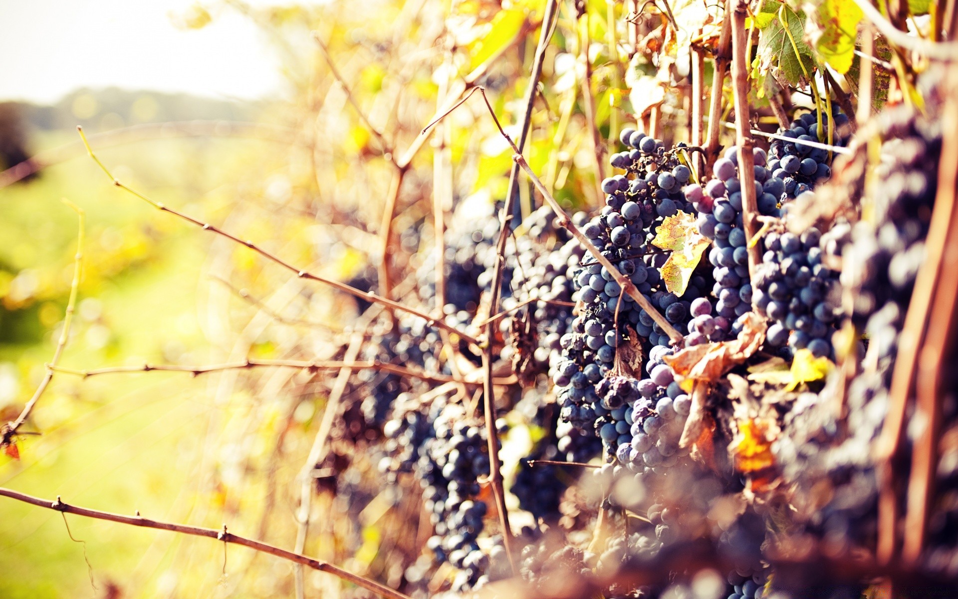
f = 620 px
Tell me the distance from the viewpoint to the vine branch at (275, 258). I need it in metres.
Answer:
0.487m
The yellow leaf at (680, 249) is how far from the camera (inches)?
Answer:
15.3in
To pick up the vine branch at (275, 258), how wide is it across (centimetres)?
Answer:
0.4cm
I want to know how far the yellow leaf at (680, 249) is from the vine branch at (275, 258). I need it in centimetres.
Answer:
30.1cm
